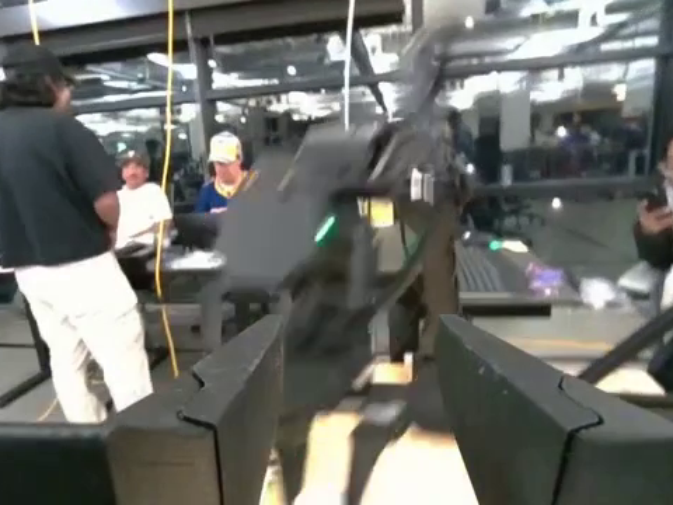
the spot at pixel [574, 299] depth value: 105 cm
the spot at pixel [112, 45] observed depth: 337 cm
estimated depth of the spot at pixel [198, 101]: 352 cm
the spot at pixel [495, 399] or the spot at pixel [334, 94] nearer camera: the spot at pixel [495, 399]
